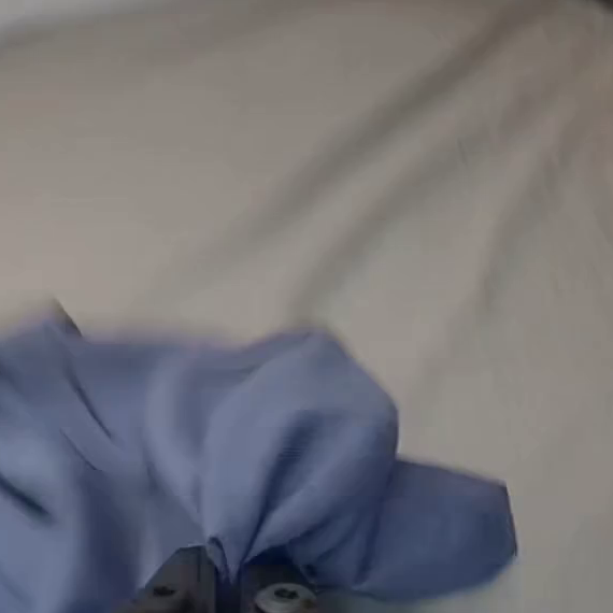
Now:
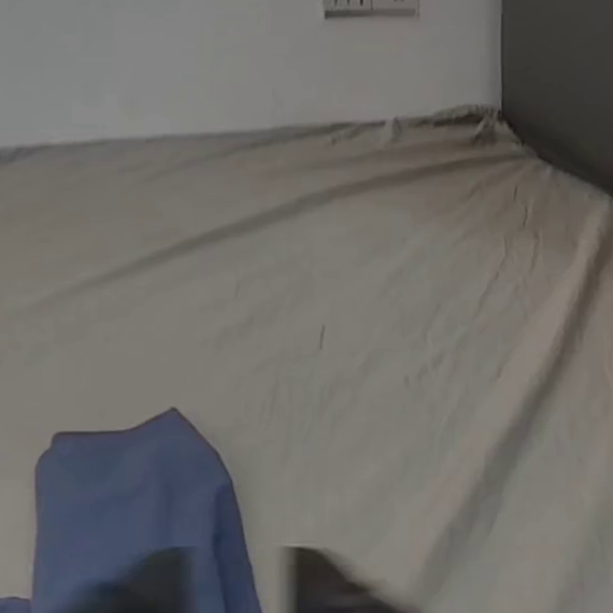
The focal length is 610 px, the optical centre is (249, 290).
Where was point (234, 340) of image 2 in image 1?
[217, 86]
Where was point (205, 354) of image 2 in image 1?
[195, 96]
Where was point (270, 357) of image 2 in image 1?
[241, 90]
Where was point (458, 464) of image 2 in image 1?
[365, 120]
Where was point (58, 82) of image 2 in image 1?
out of view
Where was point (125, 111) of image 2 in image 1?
out of view
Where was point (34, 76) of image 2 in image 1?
out of view
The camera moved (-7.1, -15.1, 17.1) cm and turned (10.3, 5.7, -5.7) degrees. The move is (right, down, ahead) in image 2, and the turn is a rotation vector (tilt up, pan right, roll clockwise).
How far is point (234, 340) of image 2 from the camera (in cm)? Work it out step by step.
Match in image 1: (217, 86)
Lens distortion: too large to triangulate
Estimated depth ≈ 49.0 cm
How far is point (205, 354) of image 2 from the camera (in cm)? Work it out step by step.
Match in image 1: (195, 96)
Lens distortion: too large to triangulate
Estimated depth ≈ 47.6 cm
